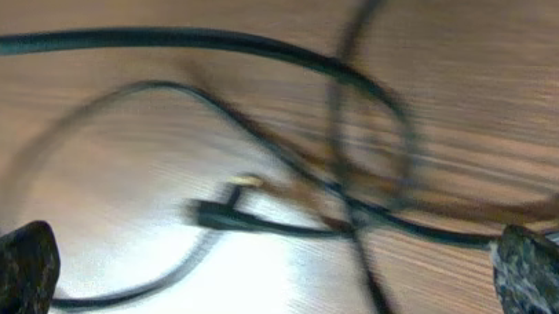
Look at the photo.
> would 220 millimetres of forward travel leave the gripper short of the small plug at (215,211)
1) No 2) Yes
1
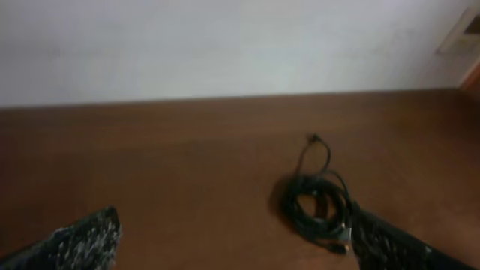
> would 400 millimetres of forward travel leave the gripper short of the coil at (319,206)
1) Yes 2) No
2
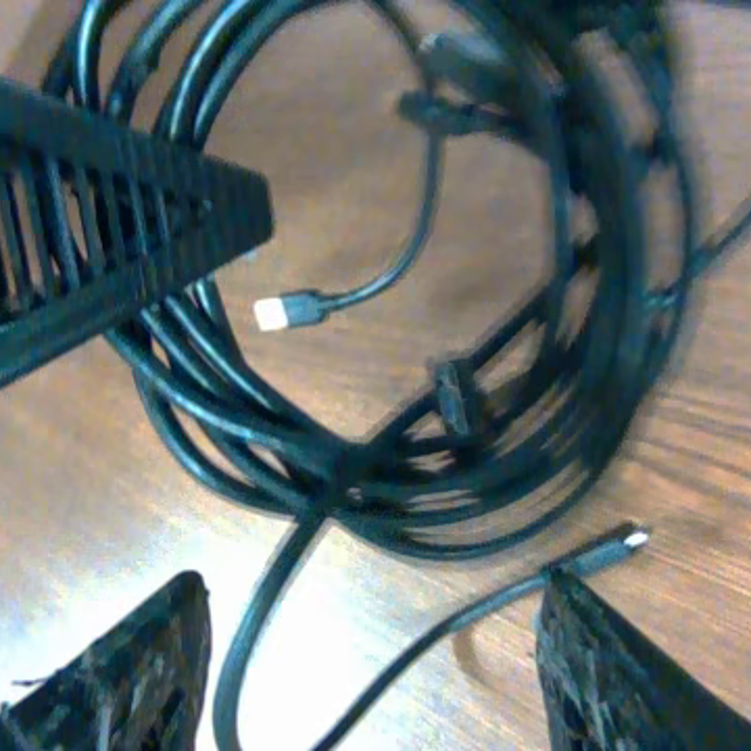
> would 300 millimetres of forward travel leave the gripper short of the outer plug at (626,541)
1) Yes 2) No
2
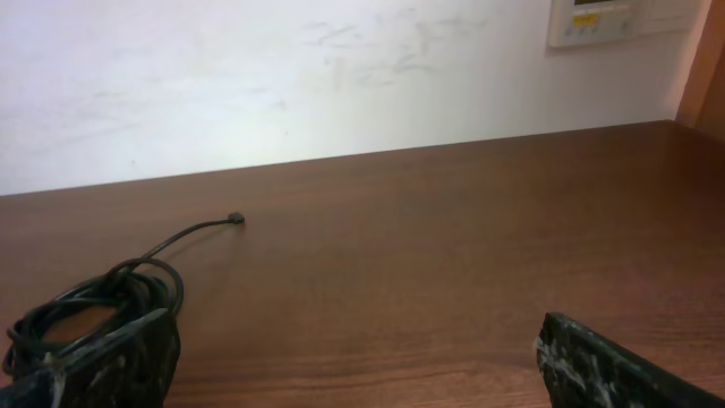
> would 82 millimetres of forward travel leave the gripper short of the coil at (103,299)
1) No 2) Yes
2
